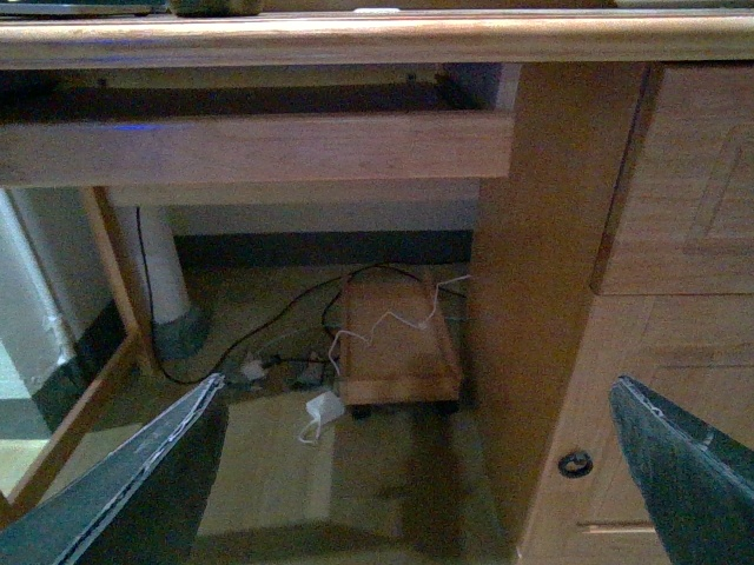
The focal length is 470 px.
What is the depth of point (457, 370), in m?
0.98
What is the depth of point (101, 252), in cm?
92.6
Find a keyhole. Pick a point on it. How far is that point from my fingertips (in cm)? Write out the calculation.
Where the fingertips would meet: at (414, 393), depth ≈ 10.0 cm
Keyhole: at (576, 463), depth ≈ 56.0 cm
Forward = object depth - fingertip depth = 56.0 - 10.0 = 46.0 cm
Right of the fingertips ≈ 23.2 cm
Down from the fingertips ≈ 18.8 cm
Straight-line distance = sqrt(forward^2 + right^2 + down^2) = sqrt(46.0^2 + 23.2^2 + 18.8^2) = 54.8 cm
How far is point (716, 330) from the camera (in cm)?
45.8
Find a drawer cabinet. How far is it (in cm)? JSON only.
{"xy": [695, 296], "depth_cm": 43.6}
